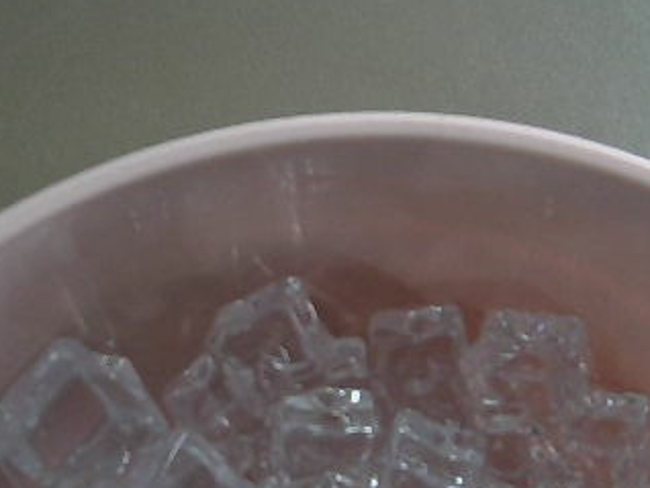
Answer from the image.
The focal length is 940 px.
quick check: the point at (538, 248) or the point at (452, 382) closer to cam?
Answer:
The nearer one is the point at (538, 248).
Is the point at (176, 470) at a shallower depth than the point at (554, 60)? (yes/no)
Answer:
Yes
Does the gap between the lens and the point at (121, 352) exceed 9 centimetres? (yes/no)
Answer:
Yes
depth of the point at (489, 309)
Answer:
18.8 centimetres or so.
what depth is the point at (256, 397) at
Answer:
Roughly 18.4 centimetres from the viewpoint.
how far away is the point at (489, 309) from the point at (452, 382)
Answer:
About 1.6 centimetres, straight-line.
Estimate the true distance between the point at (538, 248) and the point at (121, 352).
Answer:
Best guess: 8.0 centimetres.
